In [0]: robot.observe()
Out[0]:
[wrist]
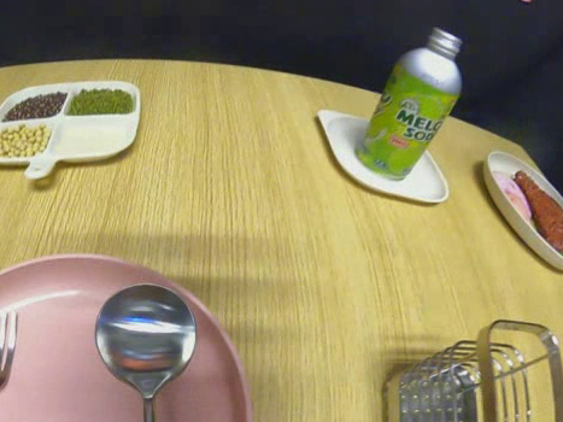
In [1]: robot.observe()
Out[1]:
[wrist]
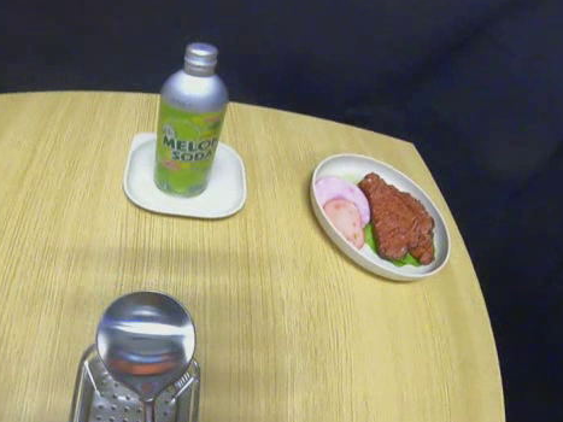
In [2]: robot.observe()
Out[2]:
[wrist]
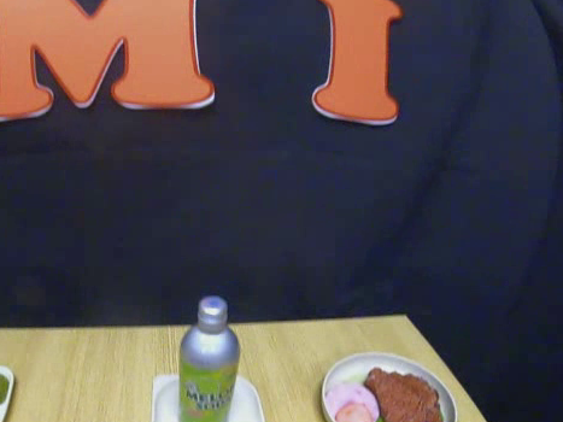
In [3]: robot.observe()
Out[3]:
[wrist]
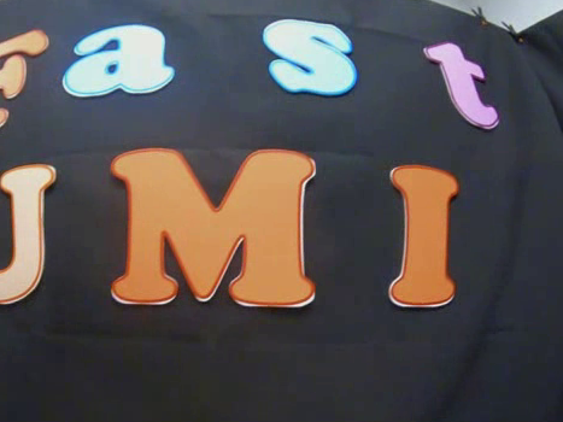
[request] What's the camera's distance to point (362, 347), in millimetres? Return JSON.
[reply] {"result_mm": 692}
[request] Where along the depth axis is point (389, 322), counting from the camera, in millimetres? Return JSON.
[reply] {"result_mm": 706}
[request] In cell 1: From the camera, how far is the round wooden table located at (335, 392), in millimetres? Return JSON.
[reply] {"result_mm": 326}
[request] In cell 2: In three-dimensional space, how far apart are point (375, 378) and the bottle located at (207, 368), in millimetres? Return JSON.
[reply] {"result_mm": 268}
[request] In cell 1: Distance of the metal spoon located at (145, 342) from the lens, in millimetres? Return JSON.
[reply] {"result_mm": 142}
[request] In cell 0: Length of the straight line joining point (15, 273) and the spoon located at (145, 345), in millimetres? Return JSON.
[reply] {"result_mm": 133}
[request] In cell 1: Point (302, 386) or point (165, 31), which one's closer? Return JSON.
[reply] {"result": "point (302, 386)"}
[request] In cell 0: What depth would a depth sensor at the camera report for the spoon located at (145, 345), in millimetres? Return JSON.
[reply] {"result_mm": 142}
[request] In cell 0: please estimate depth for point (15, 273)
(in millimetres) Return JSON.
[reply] {"result_mm": 207}
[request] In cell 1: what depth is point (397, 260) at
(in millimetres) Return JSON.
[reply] {"result_mm": 446}
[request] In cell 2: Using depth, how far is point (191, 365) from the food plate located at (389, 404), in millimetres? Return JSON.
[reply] {"result_mm": 281}
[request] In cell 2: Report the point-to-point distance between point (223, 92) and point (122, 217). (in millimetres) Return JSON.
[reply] {"result_mm": 282}
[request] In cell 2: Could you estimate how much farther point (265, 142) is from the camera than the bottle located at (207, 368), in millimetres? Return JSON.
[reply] {"result_mm": 271}
